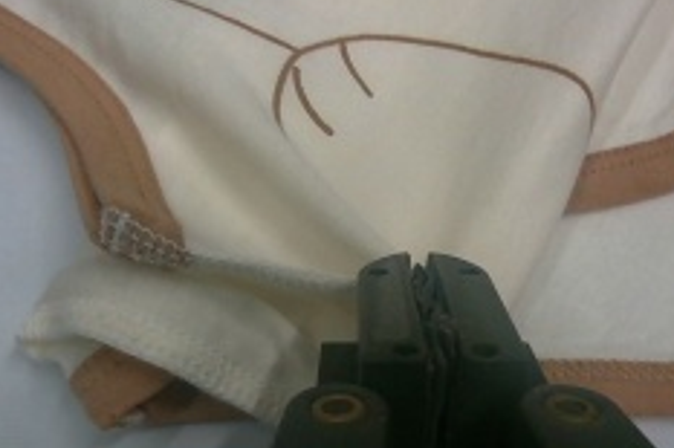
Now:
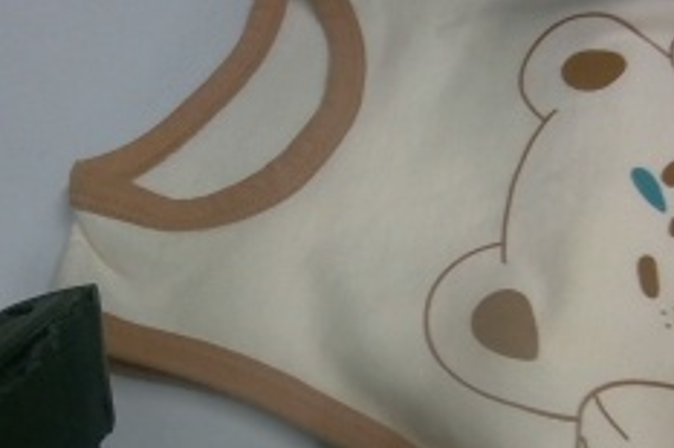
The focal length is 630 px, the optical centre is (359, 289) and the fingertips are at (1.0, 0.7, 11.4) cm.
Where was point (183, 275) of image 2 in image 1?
out of view
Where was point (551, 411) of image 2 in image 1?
[263, 31]
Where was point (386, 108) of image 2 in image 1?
out of view
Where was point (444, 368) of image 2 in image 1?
out of view
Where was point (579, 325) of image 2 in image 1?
out of view
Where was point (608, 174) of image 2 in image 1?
out of view
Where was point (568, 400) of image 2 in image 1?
[298, 33]
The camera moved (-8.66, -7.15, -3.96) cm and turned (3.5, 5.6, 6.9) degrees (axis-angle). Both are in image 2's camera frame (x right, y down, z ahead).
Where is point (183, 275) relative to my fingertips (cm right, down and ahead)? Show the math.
In image 1: out of view, so can't triangulate
Depth by eye ≈ 18.1 cm
Right of the camera = (x - centre x) × depth / focal length = (183 - 359) × 18.1 / 630 = -5.1 cm
Down from the camera = (y - centre y) × depth / focal length = (275 - 289) × 18.1 / 630 = -0.4 cm
Offset = (right, down, depth) - fingertips = (-5.1, -0.4, 18.1) - (1.0, 0.7, 11.4) = (-6.1, -1.1, 6.7) cm
Between the fingers? no
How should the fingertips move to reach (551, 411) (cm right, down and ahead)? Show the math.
In image 1: (263, 31)
Lens distortion: small
With the camera's turn undone = (263, 31) rotated by (-3.5, -5.6, -6.9) degrees = (174, 87)
Disparity in x = 174 - 551 = -377 px
Pixels from centre = 174 - 359 = -185 px
Depth = (focal length × move right - pixels from centre × move ahead) / disparity = (630 × (-8.66) - (-185) × (-3.96)) / (-377) = (-5455.8 - 732.6) / (-377) = -6188.4 / (-377) = 16.4 cm
Right of the camera = (x - centre x) × depth / focal length = (551 - 359) × 16.4 / 630 = 5.0 cm
Down from the camera = (y - centre y) × depth / focal length = (411 - 289) × 16.4 / 630 = 3.2 cm
Offset = (right, down, depth) - fingertips = (5.0, 3.2, 16.4) - (1.0, 0.7, 11.4) = (4.0, 2.5, 5.0) cm
Between the fingers? no
